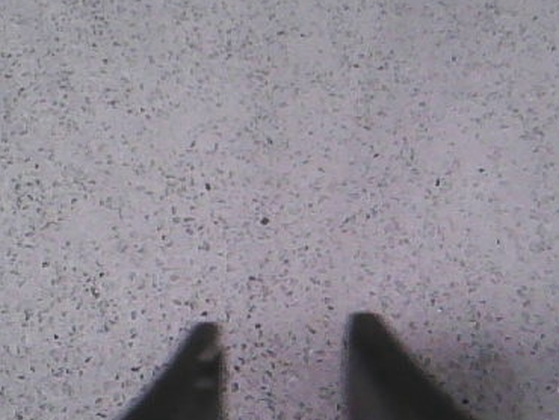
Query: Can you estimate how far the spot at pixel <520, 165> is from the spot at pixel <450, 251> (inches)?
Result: 2.1
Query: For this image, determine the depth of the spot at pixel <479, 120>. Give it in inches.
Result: 12.7
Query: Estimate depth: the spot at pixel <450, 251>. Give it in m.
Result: 0.294
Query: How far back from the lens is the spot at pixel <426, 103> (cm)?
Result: 32.5
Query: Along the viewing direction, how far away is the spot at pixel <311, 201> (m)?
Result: 0.299
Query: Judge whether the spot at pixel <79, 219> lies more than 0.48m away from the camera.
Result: nope
